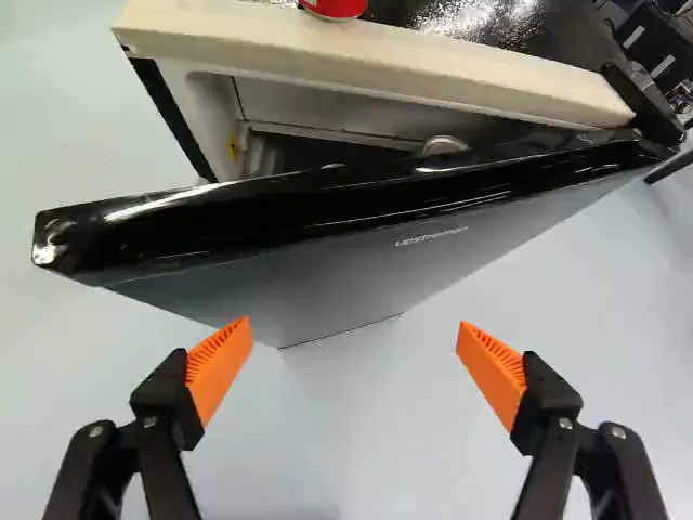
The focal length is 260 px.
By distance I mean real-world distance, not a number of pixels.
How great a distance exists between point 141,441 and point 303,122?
0.35 metres

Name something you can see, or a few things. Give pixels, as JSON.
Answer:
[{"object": "fridge door", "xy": [314, 298]}]

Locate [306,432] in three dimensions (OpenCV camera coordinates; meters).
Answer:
(-0.152, 0.491, 0.785)

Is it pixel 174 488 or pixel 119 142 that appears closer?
pixel 174 488

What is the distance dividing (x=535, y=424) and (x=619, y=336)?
4.699 ft

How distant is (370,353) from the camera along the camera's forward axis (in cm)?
89.7

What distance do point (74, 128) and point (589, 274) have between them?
230.1 cm

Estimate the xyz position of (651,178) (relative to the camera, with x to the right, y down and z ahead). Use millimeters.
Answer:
(1682, -531, 1425)

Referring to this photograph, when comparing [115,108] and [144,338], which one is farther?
[115,108]

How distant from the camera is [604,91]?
0.23 meters

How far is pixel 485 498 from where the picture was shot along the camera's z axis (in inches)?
31.46

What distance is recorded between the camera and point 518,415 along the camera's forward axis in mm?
114

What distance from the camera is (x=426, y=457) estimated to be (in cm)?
81.3

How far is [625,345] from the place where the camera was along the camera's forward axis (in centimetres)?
106.4

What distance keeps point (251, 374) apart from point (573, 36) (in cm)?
97.6

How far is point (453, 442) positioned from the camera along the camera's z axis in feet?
2.76

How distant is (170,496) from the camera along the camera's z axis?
7.9 centimetres

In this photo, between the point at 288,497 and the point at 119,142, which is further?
the point at 119,142
